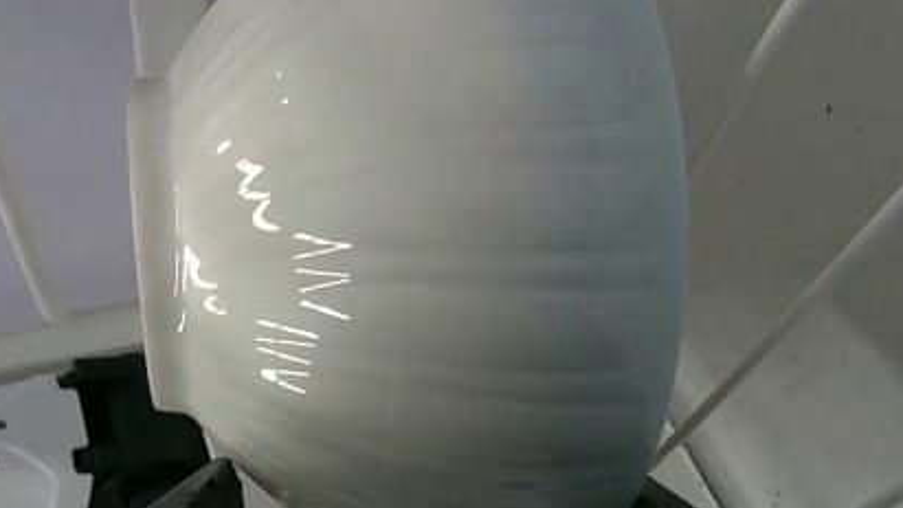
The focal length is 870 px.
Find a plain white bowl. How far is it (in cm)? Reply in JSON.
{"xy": [411, 179], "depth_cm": 10.3}
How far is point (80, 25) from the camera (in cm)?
57.4
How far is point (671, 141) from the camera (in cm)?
10.4
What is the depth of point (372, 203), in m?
0.105
